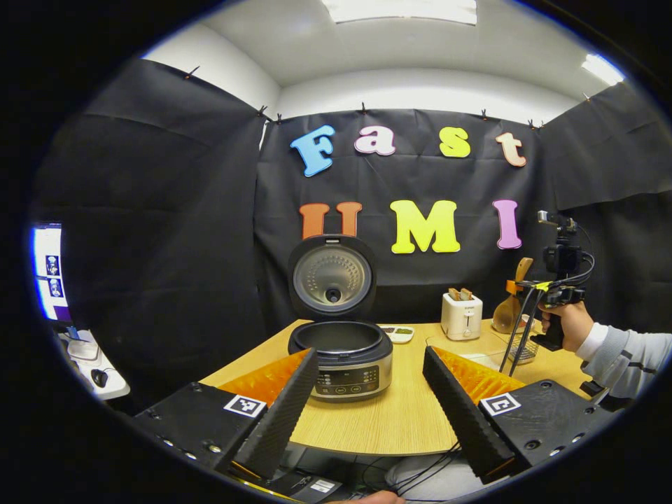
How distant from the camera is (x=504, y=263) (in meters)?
0.83

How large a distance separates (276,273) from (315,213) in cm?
38.7

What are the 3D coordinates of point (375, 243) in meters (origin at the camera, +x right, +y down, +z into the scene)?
(0.179, -0.045, 1.003)

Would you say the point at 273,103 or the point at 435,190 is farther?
the point at 273,103

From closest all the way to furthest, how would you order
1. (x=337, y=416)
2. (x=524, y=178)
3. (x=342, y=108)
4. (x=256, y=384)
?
(x=256, y=384), (x=337, y=416), (x=524, y=178), (x=342, y=108)

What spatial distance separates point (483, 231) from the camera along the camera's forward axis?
883 millimetres

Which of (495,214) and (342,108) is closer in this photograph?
(495,214)

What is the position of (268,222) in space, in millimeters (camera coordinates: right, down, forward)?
(-345, -164, 1087)

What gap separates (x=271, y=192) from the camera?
1.10 metres

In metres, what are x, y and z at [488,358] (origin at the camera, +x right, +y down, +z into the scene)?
(0.409, 0.345, 0.450)

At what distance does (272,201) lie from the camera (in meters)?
1.09

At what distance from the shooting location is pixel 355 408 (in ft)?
1.12

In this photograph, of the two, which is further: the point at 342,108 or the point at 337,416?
the point at 342,108

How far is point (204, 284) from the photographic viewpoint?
0.84 metres

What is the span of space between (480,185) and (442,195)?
22.4cm

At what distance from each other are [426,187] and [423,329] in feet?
2.42

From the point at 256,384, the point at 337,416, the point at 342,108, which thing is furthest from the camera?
the point at 342,108

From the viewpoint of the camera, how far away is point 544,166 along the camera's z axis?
2.380ft

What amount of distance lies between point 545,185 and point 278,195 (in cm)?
142.1

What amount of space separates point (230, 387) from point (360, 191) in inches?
41.30

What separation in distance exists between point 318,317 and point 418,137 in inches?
42.58

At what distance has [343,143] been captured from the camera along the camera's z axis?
3.519 ft

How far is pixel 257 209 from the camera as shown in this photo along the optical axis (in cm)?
110.0
